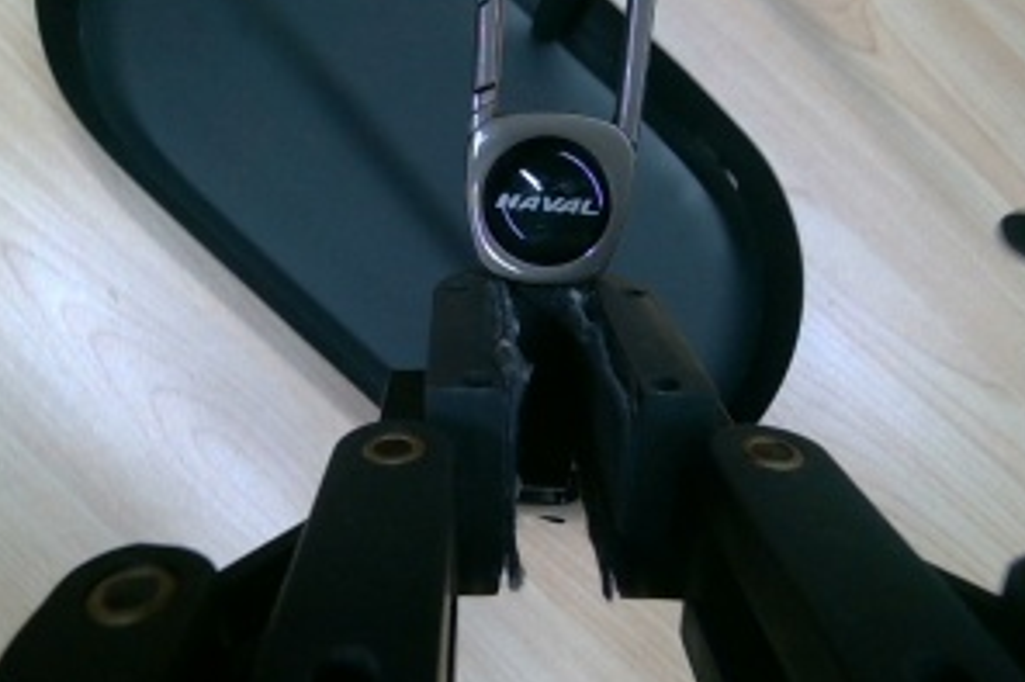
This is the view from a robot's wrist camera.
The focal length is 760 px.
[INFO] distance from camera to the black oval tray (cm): 28
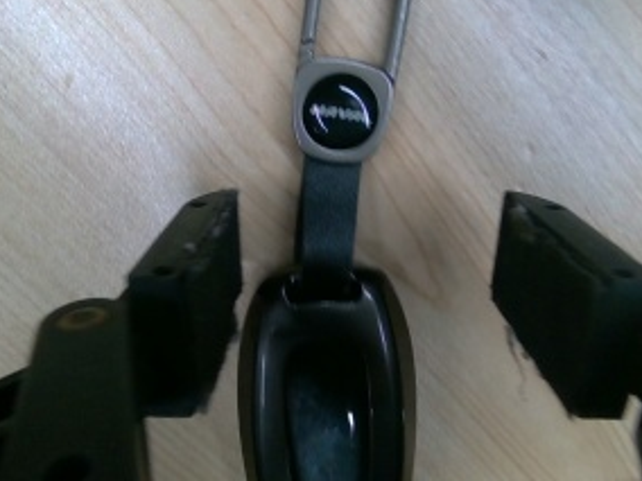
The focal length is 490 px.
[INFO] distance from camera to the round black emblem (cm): 10
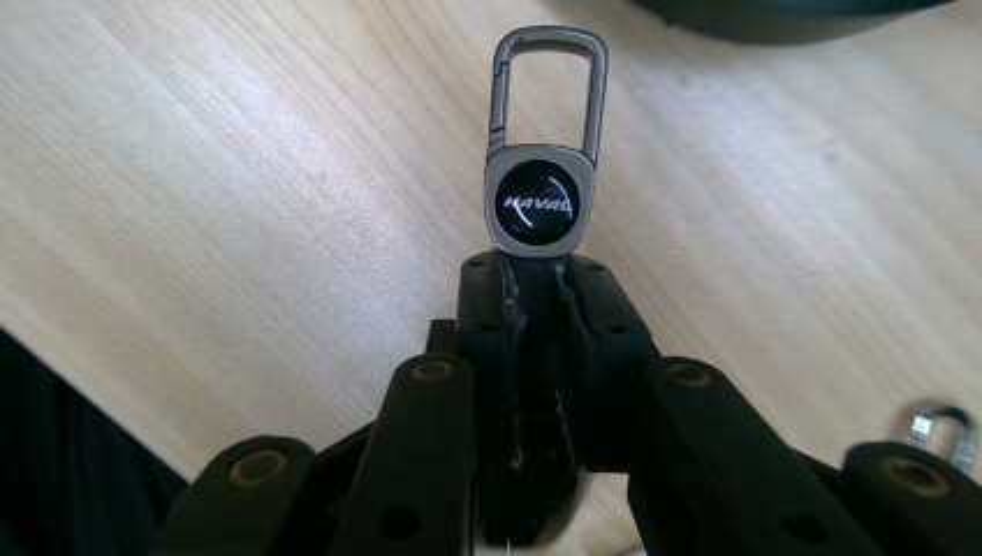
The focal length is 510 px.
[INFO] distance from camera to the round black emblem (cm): 9
